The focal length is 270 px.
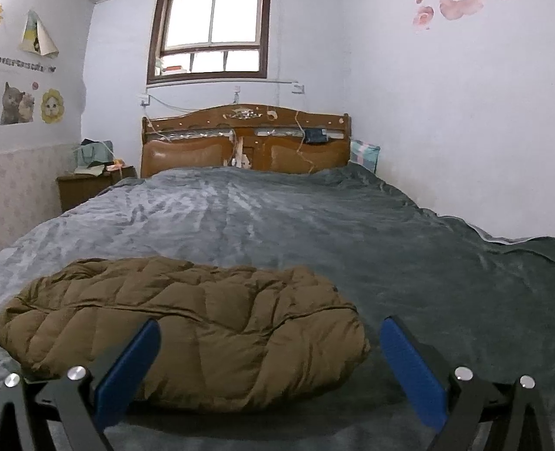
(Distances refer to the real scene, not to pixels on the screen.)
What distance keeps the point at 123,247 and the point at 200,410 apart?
639mm

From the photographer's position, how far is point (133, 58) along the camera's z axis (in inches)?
72.54

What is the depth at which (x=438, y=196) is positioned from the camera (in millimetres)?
1130

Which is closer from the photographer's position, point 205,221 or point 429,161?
point 205,221

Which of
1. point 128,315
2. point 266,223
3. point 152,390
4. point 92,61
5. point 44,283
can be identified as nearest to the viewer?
point 152,390

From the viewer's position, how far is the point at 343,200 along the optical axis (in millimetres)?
1345

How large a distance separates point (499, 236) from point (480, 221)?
0.12 meters

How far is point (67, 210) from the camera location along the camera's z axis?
1.79 metres

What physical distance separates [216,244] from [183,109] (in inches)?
70.81

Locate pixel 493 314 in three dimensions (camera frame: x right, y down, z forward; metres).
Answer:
(0.477, 0.185, 0.418)

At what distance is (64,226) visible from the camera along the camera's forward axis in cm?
80.0

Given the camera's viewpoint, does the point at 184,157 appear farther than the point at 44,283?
Yes

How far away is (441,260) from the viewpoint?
26.86 inches

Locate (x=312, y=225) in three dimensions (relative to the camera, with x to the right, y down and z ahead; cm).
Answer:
(12.5, -0.1, 97.0)

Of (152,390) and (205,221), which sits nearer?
(152,390)

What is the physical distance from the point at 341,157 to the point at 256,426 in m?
2.10

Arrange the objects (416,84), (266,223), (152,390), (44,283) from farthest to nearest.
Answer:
(416,84) > (266,223) > (44,283) > (152,390)

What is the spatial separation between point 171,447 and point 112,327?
14.6 cm

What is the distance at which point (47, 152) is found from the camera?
1510 millimetres

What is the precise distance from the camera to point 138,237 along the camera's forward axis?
2.576ft

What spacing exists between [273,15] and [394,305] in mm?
2491

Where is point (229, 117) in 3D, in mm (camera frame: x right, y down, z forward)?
(-396, -914, 2099)

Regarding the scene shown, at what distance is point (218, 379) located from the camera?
0.21 meters
